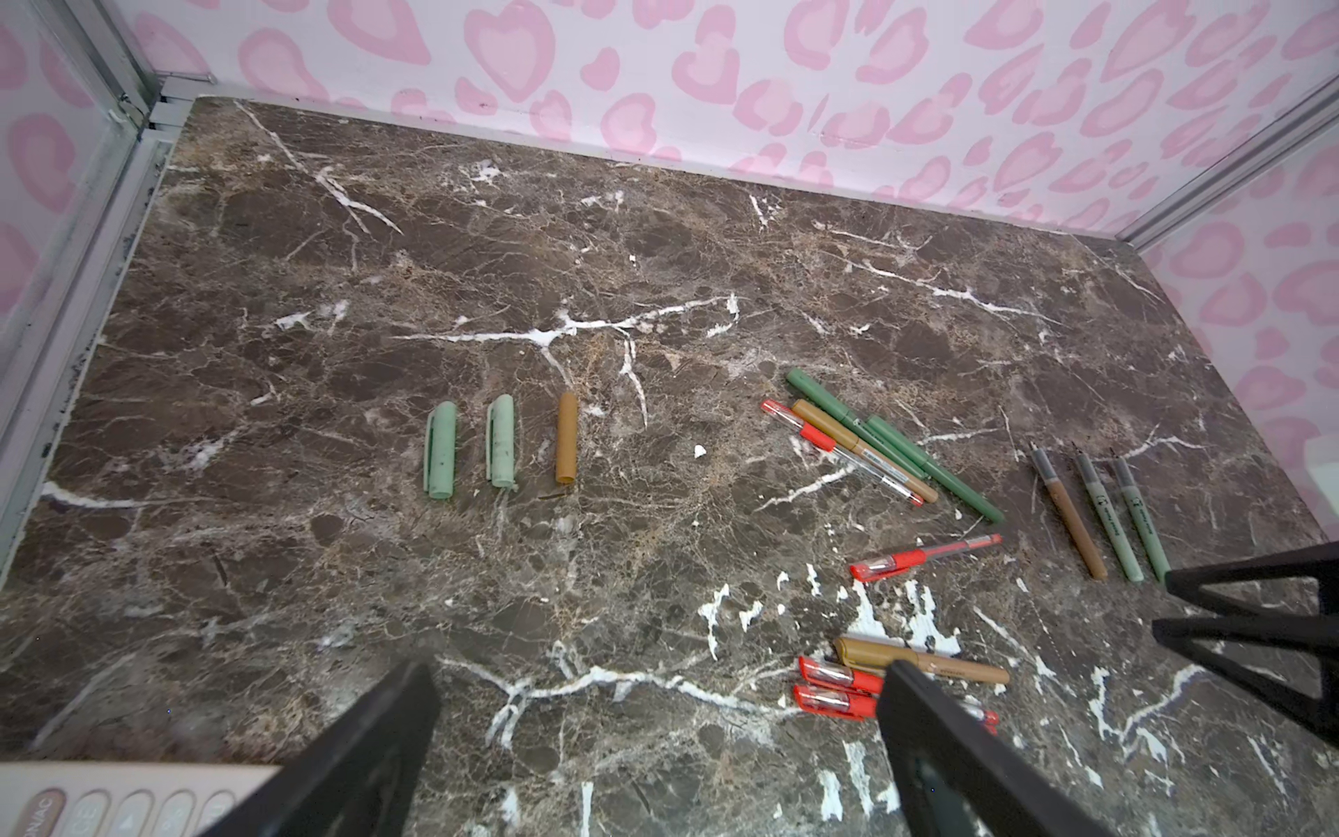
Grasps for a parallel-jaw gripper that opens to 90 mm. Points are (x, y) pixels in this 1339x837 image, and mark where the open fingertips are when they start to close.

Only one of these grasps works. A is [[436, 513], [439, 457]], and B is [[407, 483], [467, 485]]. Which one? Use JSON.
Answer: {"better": "B", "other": "finger_hits_object"}

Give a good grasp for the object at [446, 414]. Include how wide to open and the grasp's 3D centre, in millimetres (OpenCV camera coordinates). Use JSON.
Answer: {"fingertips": [[398, 459], [478, 447]], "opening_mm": 46, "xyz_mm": [-136, 22, 297]}

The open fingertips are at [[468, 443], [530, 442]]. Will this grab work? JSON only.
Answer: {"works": true}

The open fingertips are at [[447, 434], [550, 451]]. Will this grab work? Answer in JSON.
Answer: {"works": false, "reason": "blocked"}

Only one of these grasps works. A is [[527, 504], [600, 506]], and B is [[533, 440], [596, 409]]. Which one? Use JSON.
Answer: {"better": "B", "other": "misses"}

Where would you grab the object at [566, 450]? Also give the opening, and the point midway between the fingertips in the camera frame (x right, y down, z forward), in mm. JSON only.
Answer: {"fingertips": [[540, 440], [591, 444]], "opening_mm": 34, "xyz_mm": [-61, 16, 322]}

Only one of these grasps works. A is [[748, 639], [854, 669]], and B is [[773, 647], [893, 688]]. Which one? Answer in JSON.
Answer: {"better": "B", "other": "finger_hits_object"}

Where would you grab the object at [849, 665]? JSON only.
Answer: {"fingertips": [[780, 658], [887, 688]]}

